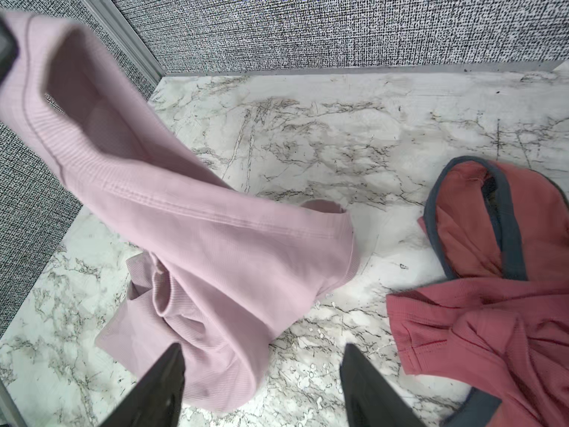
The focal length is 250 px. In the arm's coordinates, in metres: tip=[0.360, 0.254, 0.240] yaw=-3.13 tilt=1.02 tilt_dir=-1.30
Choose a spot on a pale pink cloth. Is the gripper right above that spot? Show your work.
Pale pink cloth: pixel (233, 268)
Going straight down, the gripper lands at: (337, 359)
Error right in the picture ~ -0.037 m
Error up in the picture ~ 0.049 m
Picture right, in the arm's axes = (cos(yaw), sin(yaw)) = (cos(-3.13), sin(-3.13)) = (-1.000, -0.012)
Picture up, in the arm's axes = (-sin(yaw), cos(yaw)) = (0.012, -1.000)
Move = error right * picture right + error up * picture up = -0.037 * (-1.000, -0.012) + 0.049 * (0.012, -1.000) = (0.038, -0.049) m
Goal = tip + move = (0.360, 0.254) + (0.038, -0.049) = (0.398, 0.205) m
Length of the move = sqrt(0.038**2 + (-0.049)**2) = 0.062 m
Lined up (within 0.02 m)? 0.062 >= 0.02, so no
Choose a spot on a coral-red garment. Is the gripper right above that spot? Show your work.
Coral-red garment: pixel (536, 341)
Going straight down, the gripper lands at: (337, 359)
Error right in the picture ~ 0.158 m
Error up in the picture ~ 0.011 m
Picture right, in the arm's axes = (cos(yaw), sin(yaw)) = (cos(-3.13), sin(-3.13)) = (-1.000, -0.012)
Picture up, in the arm's axes = (-sin(yaw), cos(yaw)) = (0.012, -1.000)
Move = error right * picture right + error up * picture up = 0.158 * (-1.000, -0.012) + 0.011 * (0.012, -1.000) = (-0.158, -0.013) m
Goal = tip + move = (0.360, 0.254) + (-0.158, -0.013) = (0.202, 0.241) m
Length of the move = sqrt((-0.158)**2 + (-0.013)**2) = 0.159 m
Lined up (within 0.02 m)? 0.159 >= 0.02, so no
